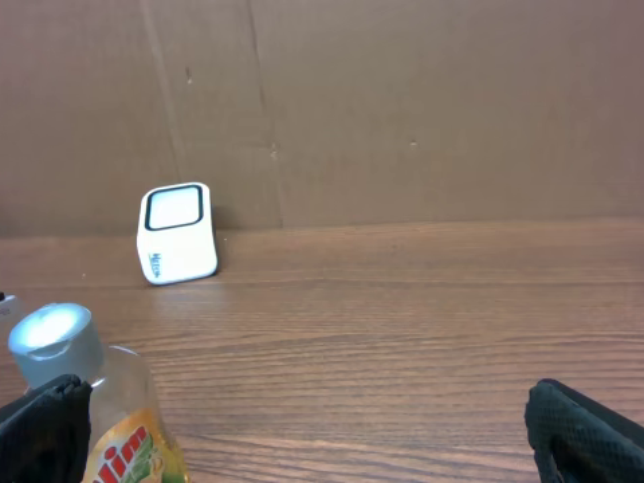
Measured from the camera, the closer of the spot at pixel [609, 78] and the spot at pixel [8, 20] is the spot at pixel [609, 78].
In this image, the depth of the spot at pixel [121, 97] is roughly 60.8 cm.
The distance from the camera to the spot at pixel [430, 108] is 54.7 cm.
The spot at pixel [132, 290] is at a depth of 53.0 cm.
